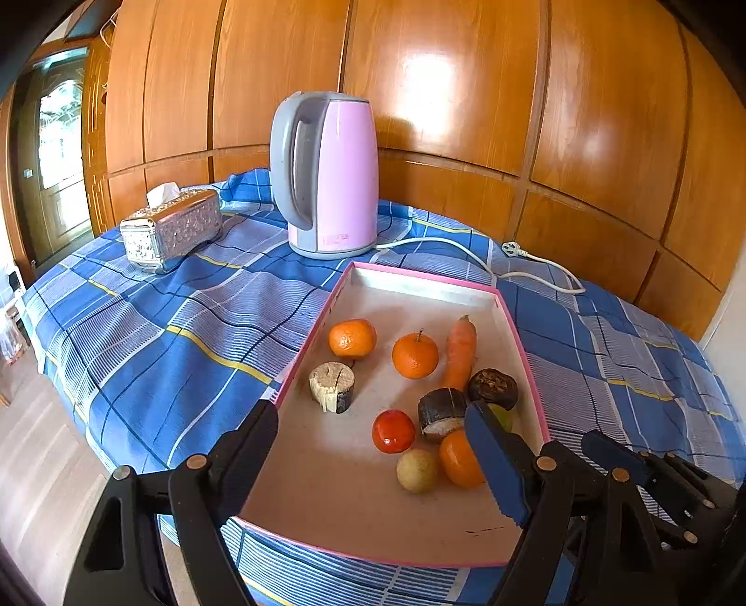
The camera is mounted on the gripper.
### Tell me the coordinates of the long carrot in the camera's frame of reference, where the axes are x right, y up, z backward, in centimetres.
(7.8, -2.3, -23.6)

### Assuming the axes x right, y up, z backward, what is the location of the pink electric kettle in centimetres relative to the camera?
(-4.4, 19.0, -33.5)

